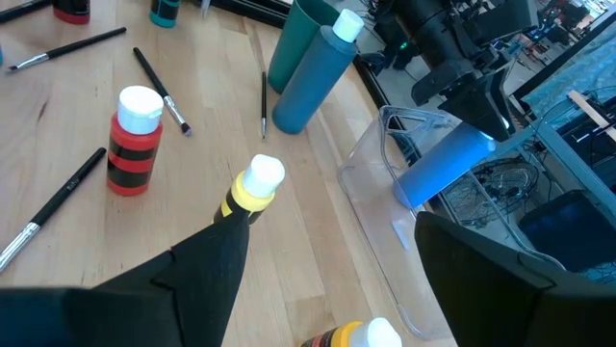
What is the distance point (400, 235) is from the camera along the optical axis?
411 millimetres

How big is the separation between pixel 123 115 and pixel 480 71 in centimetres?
33.3

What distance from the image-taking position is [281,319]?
0.270 metres

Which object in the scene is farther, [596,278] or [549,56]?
[549,56]

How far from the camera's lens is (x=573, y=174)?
2.404 m

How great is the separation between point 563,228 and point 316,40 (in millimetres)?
2683

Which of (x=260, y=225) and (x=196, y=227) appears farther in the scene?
(x=260, y=225)

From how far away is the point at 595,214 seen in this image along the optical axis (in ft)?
6.895

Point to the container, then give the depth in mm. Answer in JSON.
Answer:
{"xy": [380, 197], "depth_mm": 439}

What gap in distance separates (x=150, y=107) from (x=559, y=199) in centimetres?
288.4

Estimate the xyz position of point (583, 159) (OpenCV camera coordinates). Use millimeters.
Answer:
(2107, -83, 2358)

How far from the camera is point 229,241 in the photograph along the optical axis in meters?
0.085

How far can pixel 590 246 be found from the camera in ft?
6.888

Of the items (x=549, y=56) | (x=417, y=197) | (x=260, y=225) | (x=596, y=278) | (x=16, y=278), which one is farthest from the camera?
(x=549, y=56)

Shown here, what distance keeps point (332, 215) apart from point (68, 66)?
0.320 metres

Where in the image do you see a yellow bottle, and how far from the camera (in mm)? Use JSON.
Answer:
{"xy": [252, 188], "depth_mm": 233}

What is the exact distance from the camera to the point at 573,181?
2473 mm

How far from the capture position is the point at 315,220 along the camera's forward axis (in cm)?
35.5

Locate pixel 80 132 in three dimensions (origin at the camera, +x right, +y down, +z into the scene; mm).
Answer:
(-204, -34, 280)
